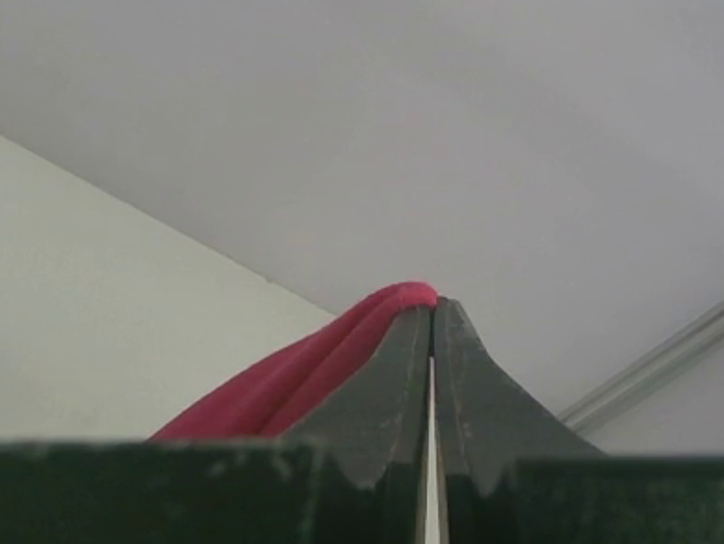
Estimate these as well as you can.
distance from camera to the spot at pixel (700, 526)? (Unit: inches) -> 1.2 in
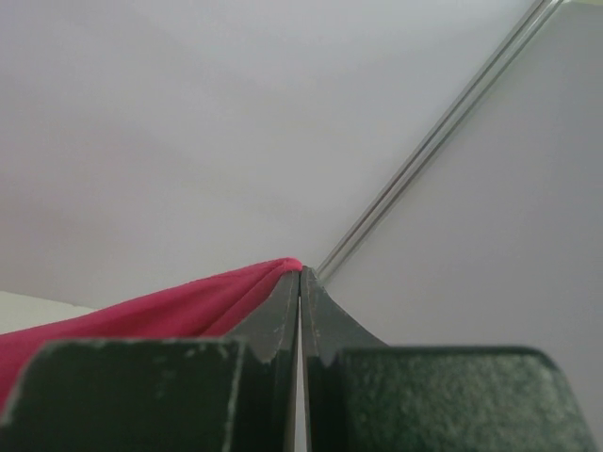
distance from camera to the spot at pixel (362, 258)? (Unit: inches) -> 30.6 in
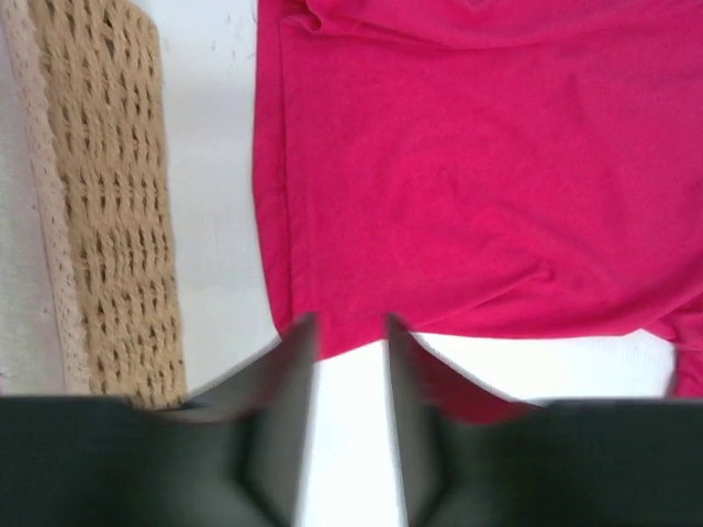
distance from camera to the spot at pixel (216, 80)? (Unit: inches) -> 13.1 in
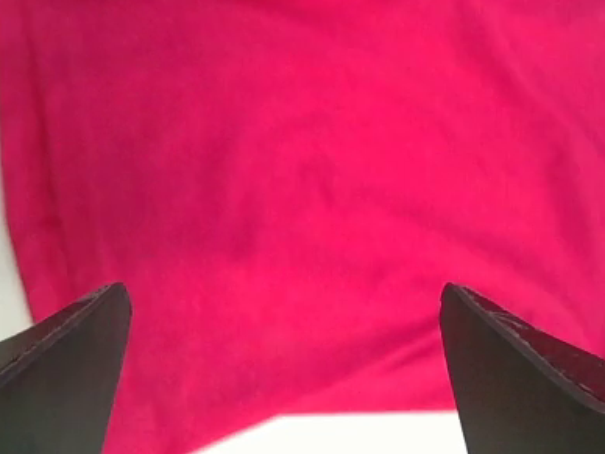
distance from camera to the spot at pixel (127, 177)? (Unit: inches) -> 11.9 in
